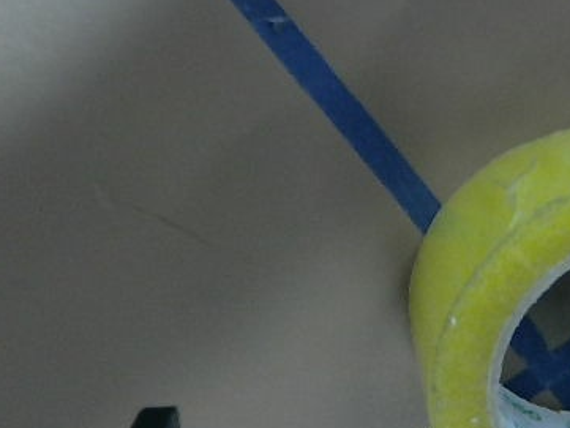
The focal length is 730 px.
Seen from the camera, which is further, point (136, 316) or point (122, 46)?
point (136, 316)

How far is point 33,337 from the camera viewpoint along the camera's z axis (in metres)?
0.236

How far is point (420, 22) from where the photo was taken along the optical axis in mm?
201

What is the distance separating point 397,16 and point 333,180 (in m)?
0.051

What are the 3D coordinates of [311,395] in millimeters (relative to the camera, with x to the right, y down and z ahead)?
(9, 58, 237)

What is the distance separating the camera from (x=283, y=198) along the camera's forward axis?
0.716 feet

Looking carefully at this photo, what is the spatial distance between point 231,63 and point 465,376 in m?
0.105

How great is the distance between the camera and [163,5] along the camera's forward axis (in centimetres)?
20.3

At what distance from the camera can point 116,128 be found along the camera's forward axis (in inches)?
8.46

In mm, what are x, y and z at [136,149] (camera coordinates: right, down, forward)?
(-43, -19, 216)

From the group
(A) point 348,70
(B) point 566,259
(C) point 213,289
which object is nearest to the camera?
(B) point 566,259

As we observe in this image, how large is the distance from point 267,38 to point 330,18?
1.9 centimetres

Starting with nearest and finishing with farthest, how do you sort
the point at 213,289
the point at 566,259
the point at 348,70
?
the point at 566,259 → the point at 348,70 → the point at 213,289

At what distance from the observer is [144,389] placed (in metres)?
0.240

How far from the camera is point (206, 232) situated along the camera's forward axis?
22.3 centimetres

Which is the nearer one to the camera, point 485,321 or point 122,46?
point 485,321

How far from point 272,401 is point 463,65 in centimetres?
12.1

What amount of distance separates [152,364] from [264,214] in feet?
0.200

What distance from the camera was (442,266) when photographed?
0.193m

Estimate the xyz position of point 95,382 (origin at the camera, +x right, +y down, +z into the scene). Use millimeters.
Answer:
(-59, 53, 240)

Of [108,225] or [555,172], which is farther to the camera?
[108,225]

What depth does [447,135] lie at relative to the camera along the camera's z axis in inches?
8.26

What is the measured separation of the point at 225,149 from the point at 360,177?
41mm
